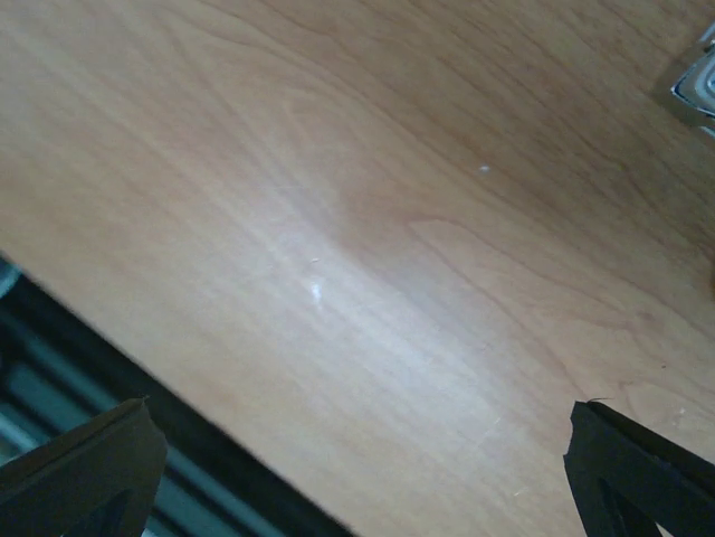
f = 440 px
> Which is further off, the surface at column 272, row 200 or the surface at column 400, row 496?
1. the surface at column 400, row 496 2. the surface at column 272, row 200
1. the surface at column 400, row 496
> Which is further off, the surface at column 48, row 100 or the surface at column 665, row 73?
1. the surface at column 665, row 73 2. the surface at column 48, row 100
2. the surface at column 48, row 100
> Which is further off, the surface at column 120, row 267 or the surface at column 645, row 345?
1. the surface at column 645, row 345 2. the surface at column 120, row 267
2. the surface at column 120, row 267
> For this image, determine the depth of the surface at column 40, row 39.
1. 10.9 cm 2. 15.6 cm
2. 15.6 cm
